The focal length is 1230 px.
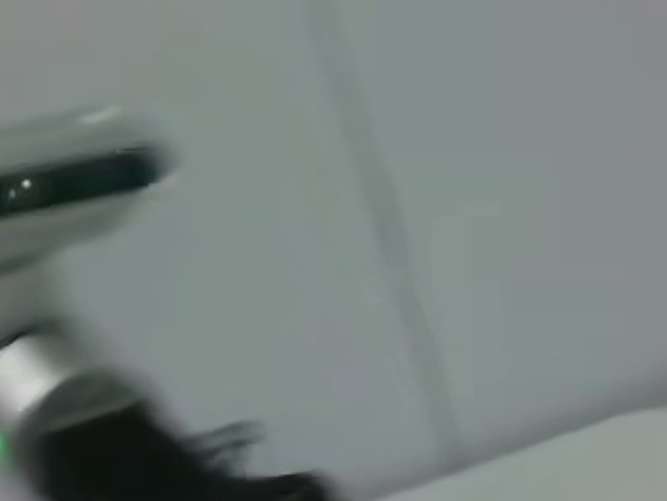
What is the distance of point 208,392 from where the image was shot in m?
0.868

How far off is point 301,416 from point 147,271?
0.155 metres

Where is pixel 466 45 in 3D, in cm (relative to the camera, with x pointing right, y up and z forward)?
(9.4, 14.4, 87.9)

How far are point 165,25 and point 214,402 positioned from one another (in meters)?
0.265

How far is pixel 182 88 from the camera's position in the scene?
2.734ft

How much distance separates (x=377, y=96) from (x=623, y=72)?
188 mm

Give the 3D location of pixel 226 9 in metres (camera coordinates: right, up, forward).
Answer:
(-0.072, 0.164, 0.833)

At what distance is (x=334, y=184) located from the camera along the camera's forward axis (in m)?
0.860

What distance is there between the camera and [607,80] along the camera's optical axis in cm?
91.2

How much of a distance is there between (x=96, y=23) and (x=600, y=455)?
0.446 m

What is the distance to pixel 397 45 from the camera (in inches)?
34.06

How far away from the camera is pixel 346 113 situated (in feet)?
2.815

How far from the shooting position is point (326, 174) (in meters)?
0.858

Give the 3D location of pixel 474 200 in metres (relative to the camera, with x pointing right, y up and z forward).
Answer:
(0.102, 0.036, 0.897)

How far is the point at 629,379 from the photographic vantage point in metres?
0.952

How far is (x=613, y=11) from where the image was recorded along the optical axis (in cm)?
90.6

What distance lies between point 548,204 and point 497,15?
5.61 inches

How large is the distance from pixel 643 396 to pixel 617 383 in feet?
0.073
